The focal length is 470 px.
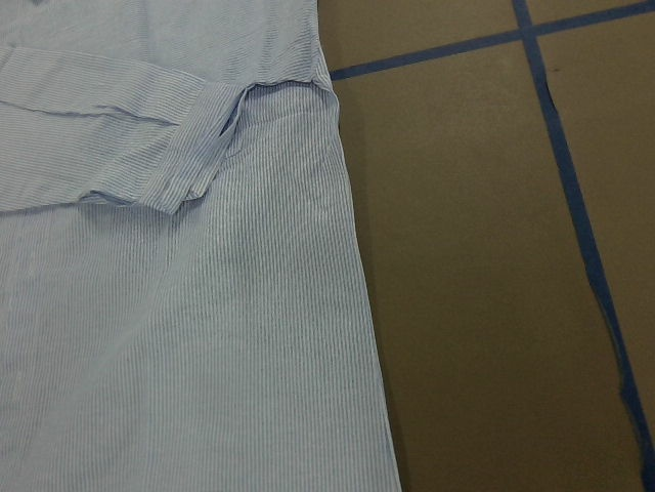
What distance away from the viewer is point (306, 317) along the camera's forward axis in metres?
0.313

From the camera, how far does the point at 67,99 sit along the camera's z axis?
0.422 metres

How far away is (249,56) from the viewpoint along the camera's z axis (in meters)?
0.394

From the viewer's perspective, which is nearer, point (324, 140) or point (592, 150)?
point (592, 150)

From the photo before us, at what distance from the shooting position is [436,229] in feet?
1.033

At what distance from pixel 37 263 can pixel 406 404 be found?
0.300m

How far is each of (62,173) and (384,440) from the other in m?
0.328

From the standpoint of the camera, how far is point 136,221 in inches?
14.50

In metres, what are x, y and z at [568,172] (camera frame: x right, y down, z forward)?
(0.156, -0.047, 0.307)

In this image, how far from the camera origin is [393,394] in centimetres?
28.8

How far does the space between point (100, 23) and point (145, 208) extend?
21.6 centimetres

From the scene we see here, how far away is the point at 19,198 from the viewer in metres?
0.395

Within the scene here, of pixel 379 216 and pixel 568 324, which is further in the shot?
pixel 379 216

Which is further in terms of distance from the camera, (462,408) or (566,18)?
(566,18)

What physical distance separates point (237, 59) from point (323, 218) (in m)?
0.168

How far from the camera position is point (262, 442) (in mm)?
292

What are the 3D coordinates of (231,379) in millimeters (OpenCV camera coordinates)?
(-63, 88, 309)

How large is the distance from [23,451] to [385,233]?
0.289 m

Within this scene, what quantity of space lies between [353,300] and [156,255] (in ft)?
0.508

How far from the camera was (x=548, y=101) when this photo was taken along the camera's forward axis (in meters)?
0.327

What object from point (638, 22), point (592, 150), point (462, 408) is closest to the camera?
point (462, 408)

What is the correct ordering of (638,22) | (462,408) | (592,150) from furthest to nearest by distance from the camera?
(638,22) > (592,150) > (462,408)

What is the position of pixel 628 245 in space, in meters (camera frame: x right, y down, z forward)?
(0.181, 0.001, 0.285)
